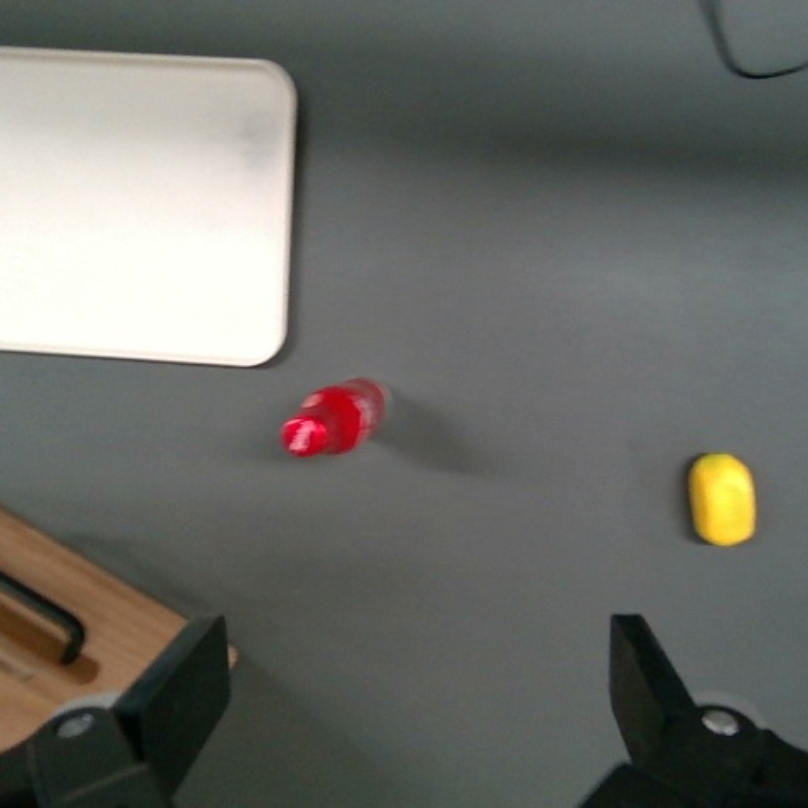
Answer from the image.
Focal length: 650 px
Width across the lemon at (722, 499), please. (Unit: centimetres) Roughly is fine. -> The lemon at (722, 499): about 6 centimetres.
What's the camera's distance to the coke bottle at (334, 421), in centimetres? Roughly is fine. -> About 44 centimetres from the camera.
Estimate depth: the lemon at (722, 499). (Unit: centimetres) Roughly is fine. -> Around 54 centimetres.
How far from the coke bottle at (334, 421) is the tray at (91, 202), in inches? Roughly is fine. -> The distance is about 14 inches.
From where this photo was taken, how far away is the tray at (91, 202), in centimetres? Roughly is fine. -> 59 centimetres.
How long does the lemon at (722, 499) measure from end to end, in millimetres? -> around 79 millimetres
